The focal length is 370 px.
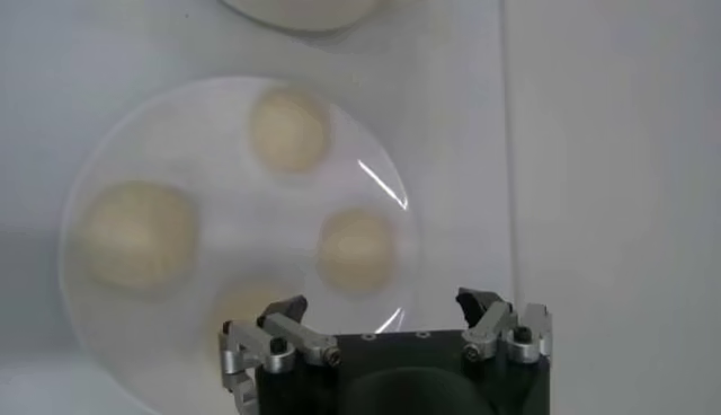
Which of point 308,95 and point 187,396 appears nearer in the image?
point 187,396

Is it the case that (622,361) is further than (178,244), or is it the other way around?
(622,361)

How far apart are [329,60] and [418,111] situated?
132 mm

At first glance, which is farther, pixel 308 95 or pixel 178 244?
pixel 308 95

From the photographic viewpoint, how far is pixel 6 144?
0.28 meters

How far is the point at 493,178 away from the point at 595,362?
1.032 feet

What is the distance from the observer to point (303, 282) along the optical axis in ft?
1.20

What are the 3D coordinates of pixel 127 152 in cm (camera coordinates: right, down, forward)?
(-19.2, -5.0, 29.9)

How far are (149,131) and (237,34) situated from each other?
14.7 centimetres

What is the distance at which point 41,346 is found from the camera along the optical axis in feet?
0.87

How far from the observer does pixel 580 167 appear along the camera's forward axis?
628mm

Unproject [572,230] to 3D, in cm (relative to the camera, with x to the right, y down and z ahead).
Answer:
(33.0, 2.5, 58.2)

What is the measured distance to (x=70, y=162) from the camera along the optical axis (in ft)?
0.96

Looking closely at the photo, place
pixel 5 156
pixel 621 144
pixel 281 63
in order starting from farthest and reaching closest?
pixel 621 144
pixel 281 63
pixel 5 156

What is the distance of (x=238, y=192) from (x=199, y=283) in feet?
0.29

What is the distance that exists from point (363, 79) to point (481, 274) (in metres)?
0.29

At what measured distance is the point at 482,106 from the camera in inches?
21.54

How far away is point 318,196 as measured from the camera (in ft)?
1.28

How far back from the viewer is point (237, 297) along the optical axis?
0.33 meters

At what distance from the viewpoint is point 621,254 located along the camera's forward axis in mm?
628

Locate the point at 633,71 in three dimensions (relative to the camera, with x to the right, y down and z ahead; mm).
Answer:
(538, -284, 731)

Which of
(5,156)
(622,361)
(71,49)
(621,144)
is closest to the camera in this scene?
(5,156)

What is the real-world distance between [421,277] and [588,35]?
0.61m
